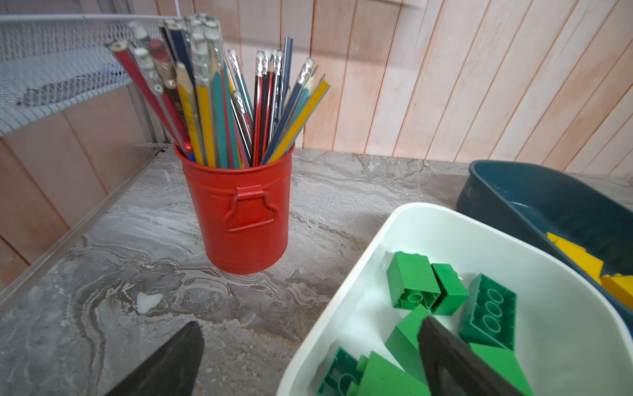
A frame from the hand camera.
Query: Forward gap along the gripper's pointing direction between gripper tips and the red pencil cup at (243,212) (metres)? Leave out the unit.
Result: 0.092
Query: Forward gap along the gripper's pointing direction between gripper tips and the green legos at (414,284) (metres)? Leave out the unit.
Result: 0.081
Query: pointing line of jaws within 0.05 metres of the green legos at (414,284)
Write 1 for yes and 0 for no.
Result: 0
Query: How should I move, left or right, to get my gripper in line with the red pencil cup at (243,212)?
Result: left
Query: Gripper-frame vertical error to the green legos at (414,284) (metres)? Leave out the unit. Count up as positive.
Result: -0.058
